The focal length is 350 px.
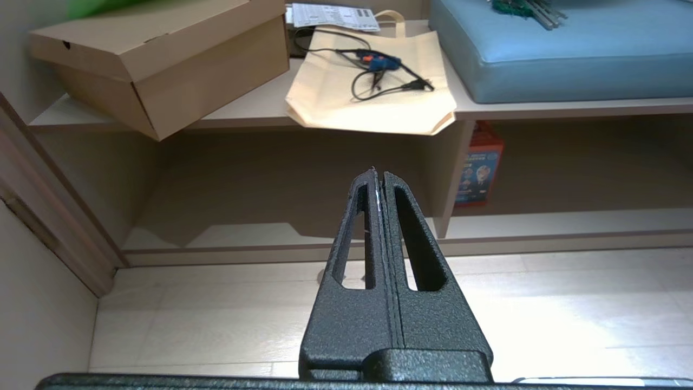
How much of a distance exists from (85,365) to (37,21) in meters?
0.674

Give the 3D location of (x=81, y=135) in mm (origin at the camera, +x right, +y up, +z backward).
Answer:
(-553, 129, -720)

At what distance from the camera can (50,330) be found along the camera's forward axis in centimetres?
65.2

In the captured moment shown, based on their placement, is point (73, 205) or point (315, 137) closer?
point (73, 205)

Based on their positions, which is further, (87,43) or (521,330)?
(521,330)

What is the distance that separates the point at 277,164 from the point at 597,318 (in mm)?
895

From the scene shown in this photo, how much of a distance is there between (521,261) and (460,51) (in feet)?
1.758

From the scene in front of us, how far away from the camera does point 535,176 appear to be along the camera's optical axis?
3.291ft

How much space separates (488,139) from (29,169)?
924 millimetres

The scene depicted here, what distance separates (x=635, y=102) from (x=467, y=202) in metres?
0.400

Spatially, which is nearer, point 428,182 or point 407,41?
point 407,41

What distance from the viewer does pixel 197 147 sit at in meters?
1.122

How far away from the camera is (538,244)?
0.877m

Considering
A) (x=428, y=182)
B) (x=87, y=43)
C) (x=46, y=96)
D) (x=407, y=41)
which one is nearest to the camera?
(x=87, y=43)

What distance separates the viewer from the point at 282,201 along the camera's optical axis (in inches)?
37.33

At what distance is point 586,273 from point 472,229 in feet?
0.969

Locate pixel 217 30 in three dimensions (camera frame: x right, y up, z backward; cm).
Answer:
(-20.9, 26.5, -55.7)

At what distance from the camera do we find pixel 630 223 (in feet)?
2.872

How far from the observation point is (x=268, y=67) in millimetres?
687

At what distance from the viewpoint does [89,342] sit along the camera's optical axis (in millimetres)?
747

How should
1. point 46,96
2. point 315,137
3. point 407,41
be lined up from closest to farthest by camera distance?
point 46,96, point 407,41, point 315,137

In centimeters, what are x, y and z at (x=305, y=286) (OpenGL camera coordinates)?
(-10.3, -21.3, -84.0)

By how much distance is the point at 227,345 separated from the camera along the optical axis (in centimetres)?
74.0
